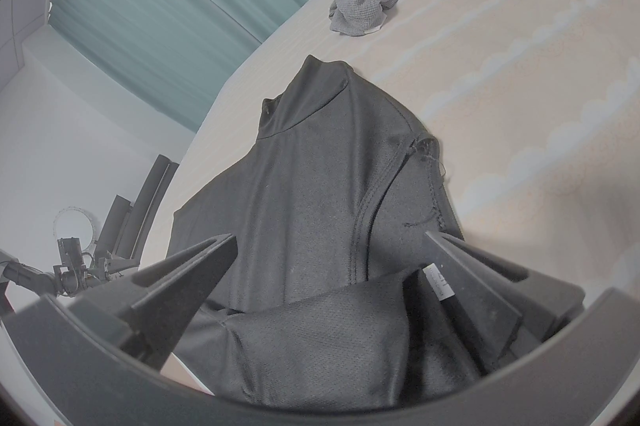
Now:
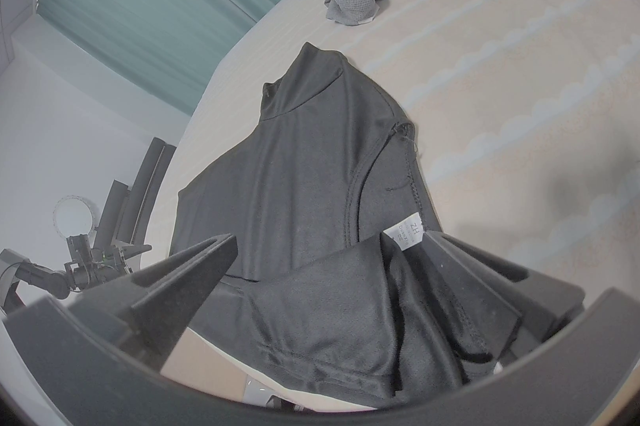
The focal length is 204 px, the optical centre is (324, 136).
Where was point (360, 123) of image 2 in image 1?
[369, 140]
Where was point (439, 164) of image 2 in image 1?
[473, 191]
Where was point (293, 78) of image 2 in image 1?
[295, 93]
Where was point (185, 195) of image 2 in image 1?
[180, 216]
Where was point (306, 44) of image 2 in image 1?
[309, 57]
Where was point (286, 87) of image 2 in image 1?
[286, 103]
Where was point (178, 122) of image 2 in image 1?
[184, 140]
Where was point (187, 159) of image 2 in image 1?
[185, 178]
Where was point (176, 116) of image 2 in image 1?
[183, 134]
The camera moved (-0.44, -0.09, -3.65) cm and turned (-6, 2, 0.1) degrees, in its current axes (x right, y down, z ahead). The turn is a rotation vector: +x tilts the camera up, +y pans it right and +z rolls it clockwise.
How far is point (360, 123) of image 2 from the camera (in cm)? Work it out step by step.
In image 1: (369, 140)
Lens distortion: small
Corrected for the turn = (369, 140) rotated by (6, -2, -0.1) degrees = (362, 119)
Parallax in y = 119 - 123 = -4 px, too small to triangulate
Depth ~ 20.1 cm
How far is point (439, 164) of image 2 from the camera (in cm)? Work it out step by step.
In image 1: (473, 191)
Lens distortion: too large to triangulate
Depth ~ 14.1 cm
